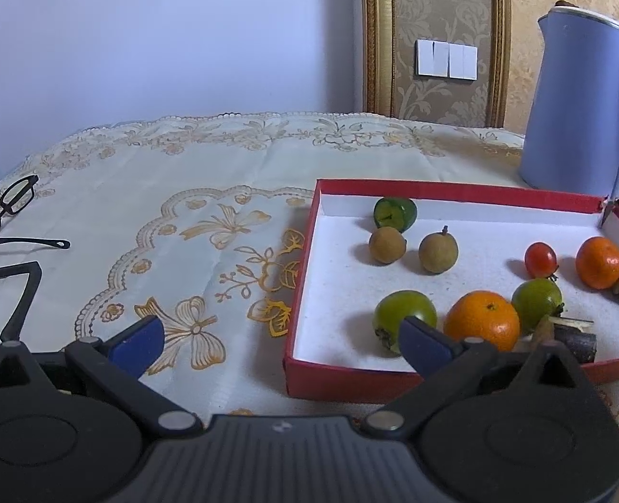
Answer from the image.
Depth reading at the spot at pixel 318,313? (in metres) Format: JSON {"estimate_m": 0.208}
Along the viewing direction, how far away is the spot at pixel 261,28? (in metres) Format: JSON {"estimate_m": 0.719}
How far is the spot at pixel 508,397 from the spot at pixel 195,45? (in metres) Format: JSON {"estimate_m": 0.896}
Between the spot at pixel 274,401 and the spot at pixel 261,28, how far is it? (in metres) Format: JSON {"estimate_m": 0.823}
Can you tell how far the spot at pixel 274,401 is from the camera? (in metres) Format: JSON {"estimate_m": 0.160}
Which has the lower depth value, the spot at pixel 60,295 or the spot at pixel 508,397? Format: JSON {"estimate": "spot at pixel 508,397"}
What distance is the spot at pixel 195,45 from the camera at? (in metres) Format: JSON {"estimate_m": 0.719}
